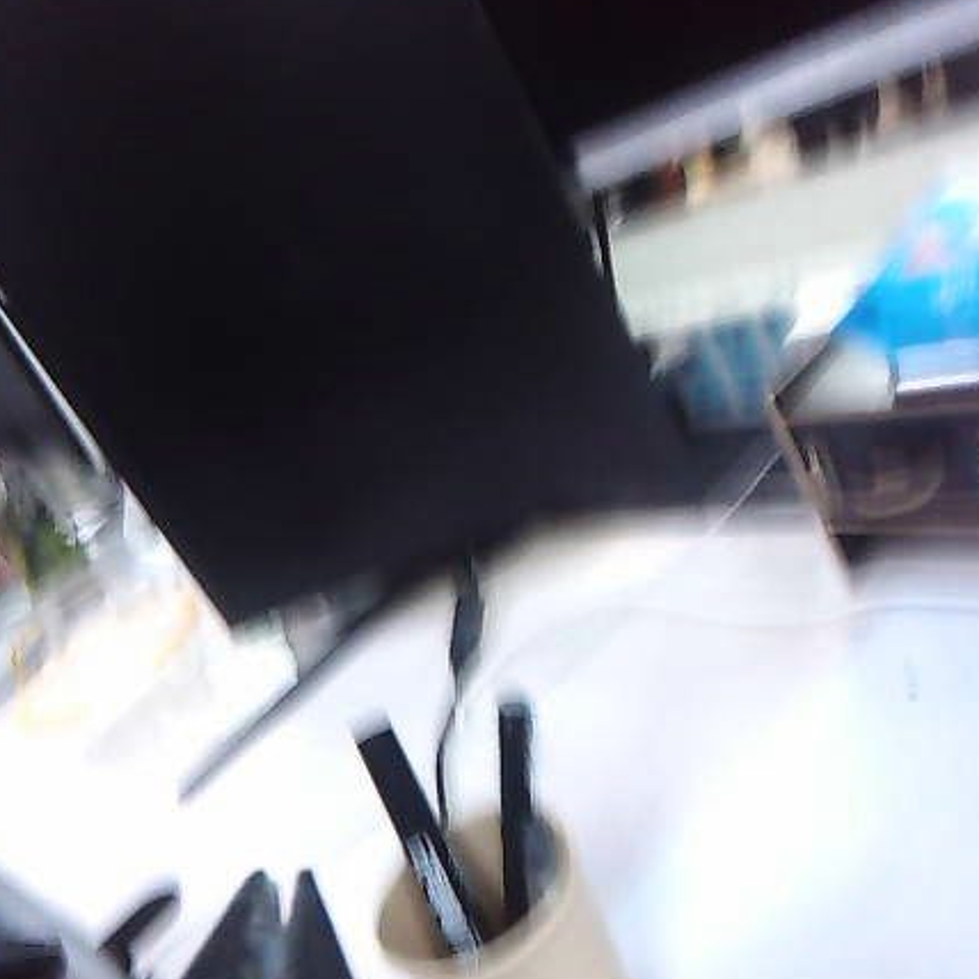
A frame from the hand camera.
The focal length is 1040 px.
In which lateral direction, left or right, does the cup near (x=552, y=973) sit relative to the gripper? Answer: Right, that's it.
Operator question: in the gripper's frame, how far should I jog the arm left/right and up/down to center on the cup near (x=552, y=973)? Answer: Go 2.3 inches to the right and 8.9 inches down.
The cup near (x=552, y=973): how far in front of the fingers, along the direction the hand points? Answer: Approx. 5.5 inches.
